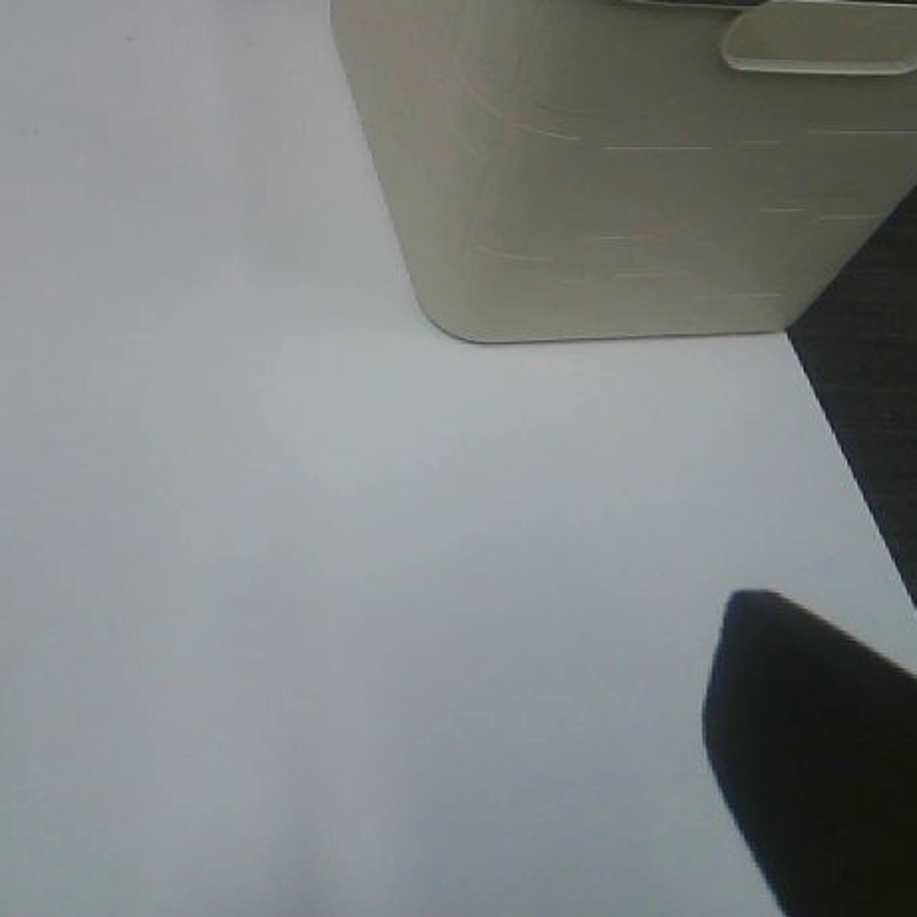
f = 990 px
how much to move the arm left or right and up or down so it lines up with the cream bin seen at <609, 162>
Roughly is fine.

12 cm to the right, then 2 cm up.

80 cm forward along the gripper axis — would that still leave it short of the cream bin?

No.

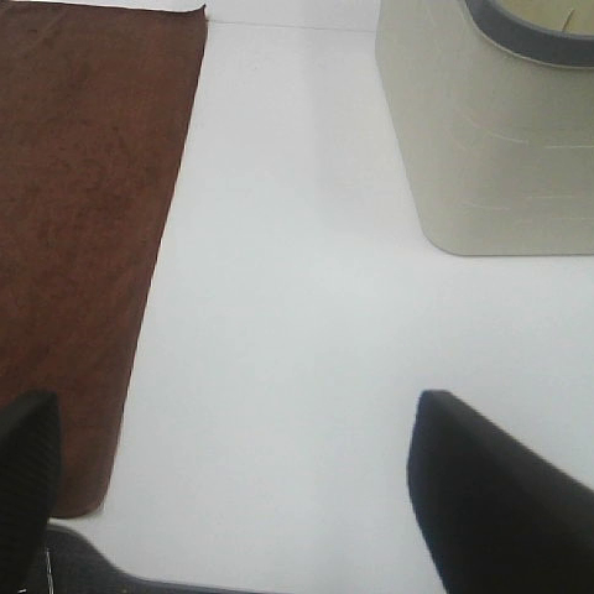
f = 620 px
how much to move the arm left or right and up or down so it lines up with the beige bin seen at <507, 137>
Roughly is fine.

18 cm to the right, then 1 cm up.

62 cm forward along the gripper axis — would that still leave it short of the beige bin seen at <507, 137>?

No.

